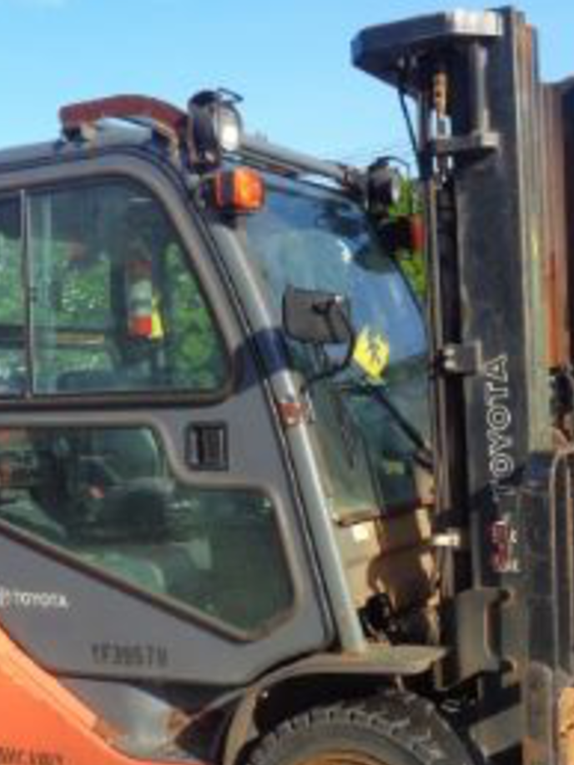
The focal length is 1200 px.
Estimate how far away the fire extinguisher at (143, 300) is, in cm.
378.7
